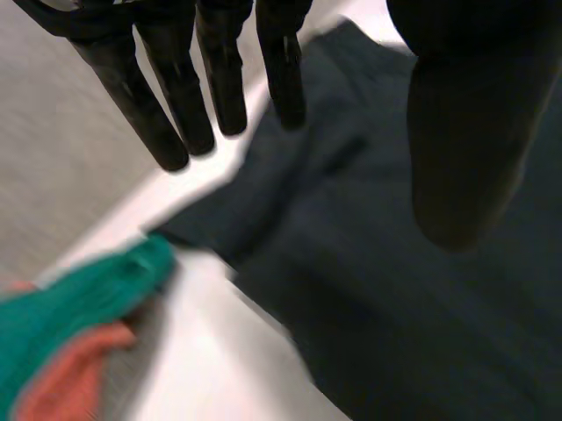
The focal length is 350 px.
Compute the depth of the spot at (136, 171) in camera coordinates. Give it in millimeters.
659
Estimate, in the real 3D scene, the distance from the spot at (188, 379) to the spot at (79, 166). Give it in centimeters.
46.8
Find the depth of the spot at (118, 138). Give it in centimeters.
62.7
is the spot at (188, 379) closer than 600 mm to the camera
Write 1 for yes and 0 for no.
1
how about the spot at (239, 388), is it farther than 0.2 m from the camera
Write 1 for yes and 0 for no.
1
